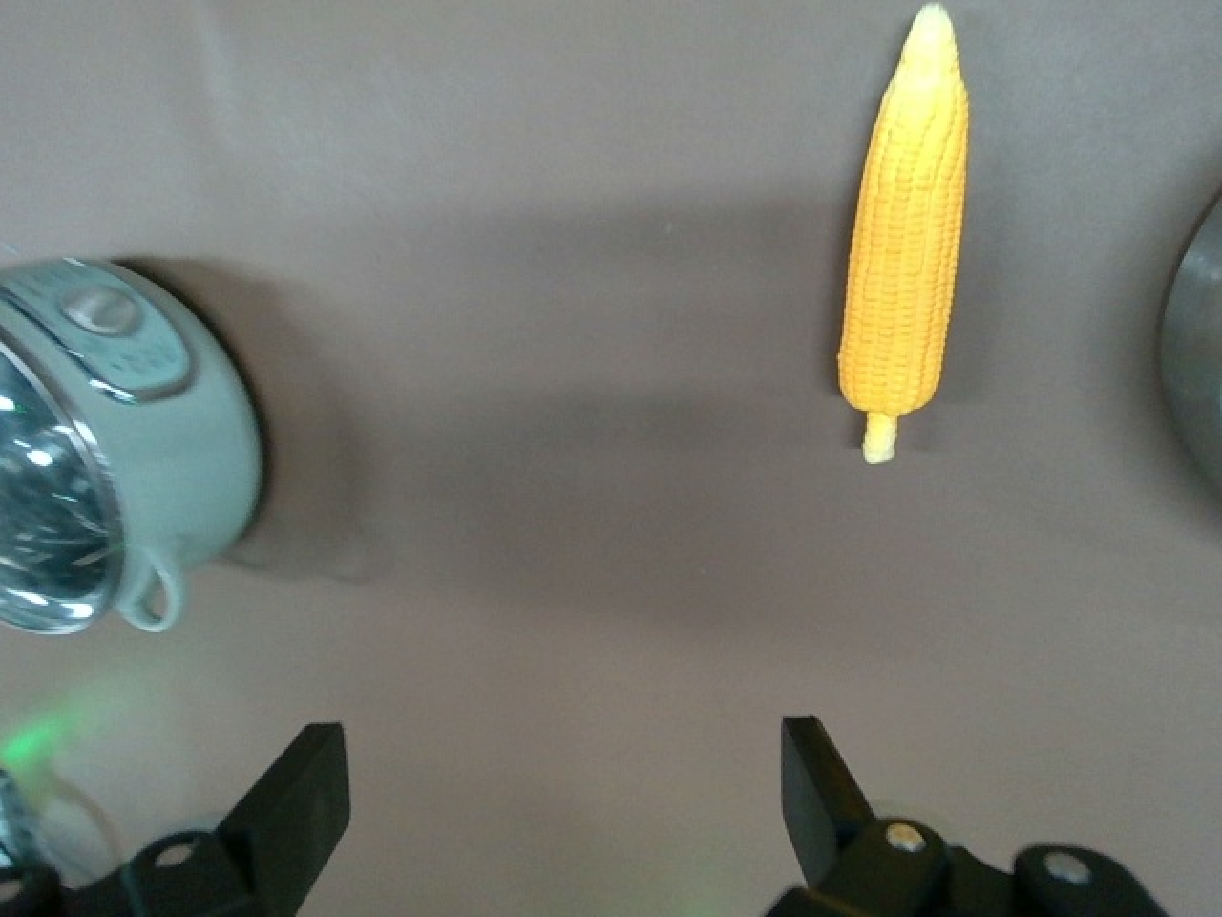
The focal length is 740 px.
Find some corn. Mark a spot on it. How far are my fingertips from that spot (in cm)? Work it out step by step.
Where the fingertips would meet: pixel (566, 730), depth ≈ 16.4 cm
Corn: pixel (907, 230), depth ≈ 33.2 cm
Ahead = object depth - fingertip depth = 33.2 - 16.4 = 16.8 cm
Right of the fingertips ≈ 14.3 cm
Down from the fingertips ≈ -16.4 cm
Total distance = √(ahead² + right² + down²) = √(16.8² + 14.3² + (-16.4)²) = 27.5 cm
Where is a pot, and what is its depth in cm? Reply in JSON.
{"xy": [96, 449], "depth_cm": 43.0}
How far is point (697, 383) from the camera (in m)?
0.43
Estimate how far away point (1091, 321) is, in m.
0.35
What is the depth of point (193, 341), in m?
0.50
